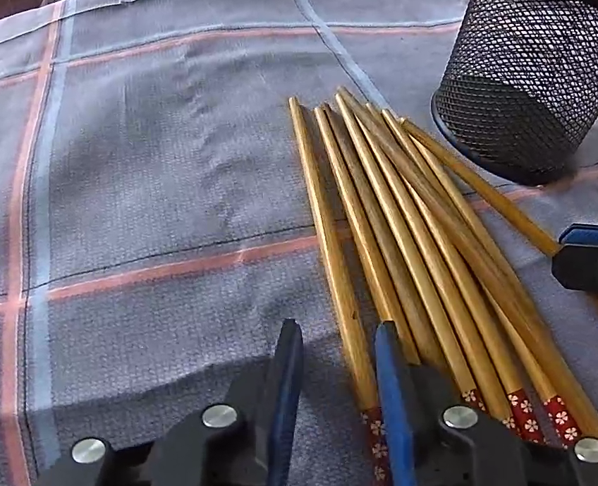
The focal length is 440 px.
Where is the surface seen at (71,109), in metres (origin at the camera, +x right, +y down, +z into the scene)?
(-0.112, -0.063, 0.184)

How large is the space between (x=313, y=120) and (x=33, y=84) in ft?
0.518

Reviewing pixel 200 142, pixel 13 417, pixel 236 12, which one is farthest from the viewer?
pixel 236 12

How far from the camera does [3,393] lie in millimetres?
106

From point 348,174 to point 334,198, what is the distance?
0.012 meters

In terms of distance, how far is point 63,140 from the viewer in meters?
0.172

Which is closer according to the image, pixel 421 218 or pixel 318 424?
pixel 318 424

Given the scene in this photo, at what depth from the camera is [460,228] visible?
15.5cm

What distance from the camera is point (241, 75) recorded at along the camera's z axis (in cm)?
21.1

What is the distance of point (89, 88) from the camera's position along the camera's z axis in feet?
0.640

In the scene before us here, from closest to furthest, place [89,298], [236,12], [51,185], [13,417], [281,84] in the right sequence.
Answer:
[13,417]
[89,298]
[51,185]
[281,84]
[236,12]

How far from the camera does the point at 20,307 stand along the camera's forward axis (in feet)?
0.409

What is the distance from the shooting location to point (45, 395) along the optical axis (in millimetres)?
109

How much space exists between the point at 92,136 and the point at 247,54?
97 mm

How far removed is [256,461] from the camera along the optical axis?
0.072 m

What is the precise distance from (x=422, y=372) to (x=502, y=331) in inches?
2.19

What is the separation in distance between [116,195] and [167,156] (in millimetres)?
28

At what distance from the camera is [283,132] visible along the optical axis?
0.188m

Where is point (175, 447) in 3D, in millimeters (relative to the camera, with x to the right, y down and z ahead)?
(-23, 37, 71)

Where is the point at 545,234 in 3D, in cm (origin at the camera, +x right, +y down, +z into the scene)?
(10.2, -0.3, 16.0)

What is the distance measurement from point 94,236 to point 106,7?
19.3 cm

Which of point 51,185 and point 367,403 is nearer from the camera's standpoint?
point 367,403

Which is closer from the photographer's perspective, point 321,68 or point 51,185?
point 51,185
